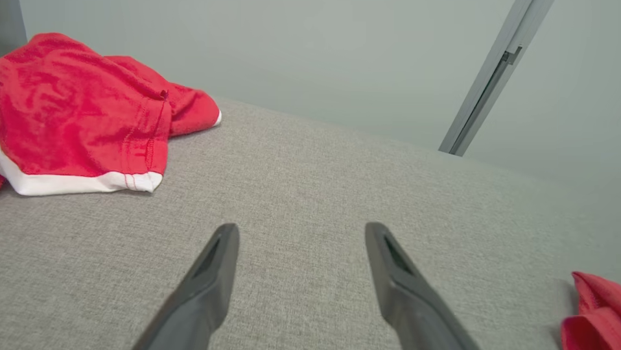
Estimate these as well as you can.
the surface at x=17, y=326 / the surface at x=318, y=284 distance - 15.8 cm
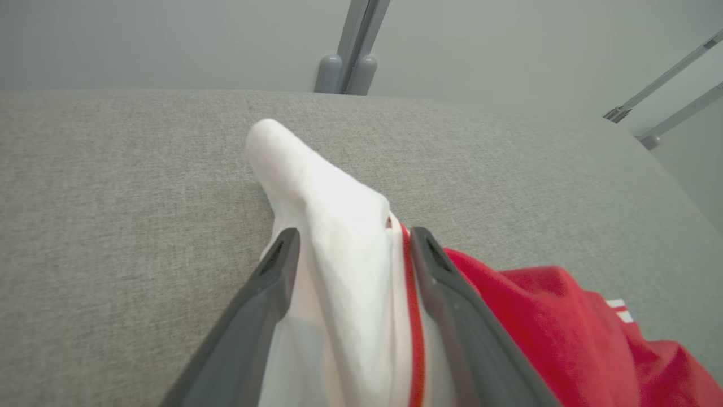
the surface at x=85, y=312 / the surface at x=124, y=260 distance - 2.4 cm
